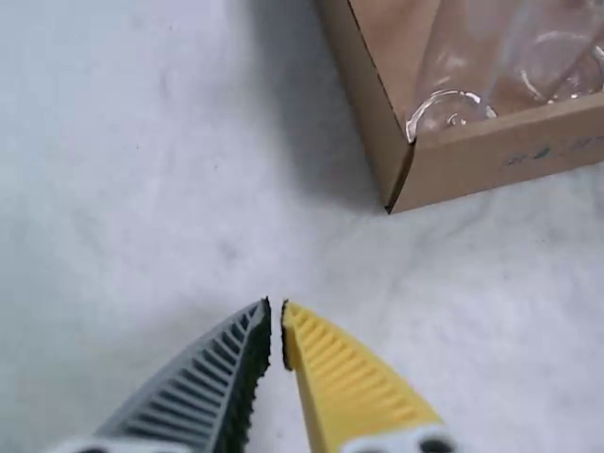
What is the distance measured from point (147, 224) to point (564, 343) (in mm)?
177

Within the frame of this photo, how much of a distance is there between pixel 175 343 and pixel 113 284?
3.8 centimetres

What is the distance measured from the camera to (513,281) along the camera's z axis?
0.17 meters

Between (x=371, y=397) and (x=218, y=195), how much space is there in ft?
0.40

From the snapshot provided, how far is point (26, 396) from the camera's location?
17.2 centimetres

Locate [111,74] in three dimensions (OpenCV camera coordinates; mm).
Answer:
(-95, -77, 212)

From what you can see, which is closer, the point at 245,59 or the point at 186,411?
the point at 186,411

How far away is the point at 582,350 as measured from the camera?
162mm

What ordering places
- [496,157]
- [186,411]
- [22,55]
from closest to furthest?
[186,411]
[496,157]
[22,55]

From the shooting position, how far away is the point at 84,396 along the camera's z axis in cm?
17.1

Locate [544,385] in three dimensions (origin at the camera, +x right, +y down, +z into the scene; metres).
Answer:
(0.090, 0.059, 0.159)

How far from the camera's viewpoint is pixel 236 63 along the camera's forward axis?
0.684 ft

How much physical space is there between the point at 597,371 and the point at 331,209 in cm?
12.0

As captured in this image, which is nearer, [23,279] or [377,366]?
[377,366]

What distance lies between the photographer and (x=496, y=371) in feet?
0.53

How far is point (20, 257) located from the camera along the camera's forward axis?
0.19m

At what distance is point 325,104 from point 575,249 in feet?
0.41

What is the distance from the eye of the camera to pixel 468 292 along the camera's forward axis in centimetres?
17.1

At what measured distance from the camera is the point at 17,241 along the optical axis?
19.2cm

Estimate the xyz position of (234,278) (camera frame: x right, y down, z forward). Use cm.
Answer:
(-2.9, 2.1, 18.0)

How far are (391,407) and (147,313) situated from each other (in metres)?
0.12

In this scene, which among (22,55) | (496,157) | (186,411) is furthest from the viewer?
(22,55)
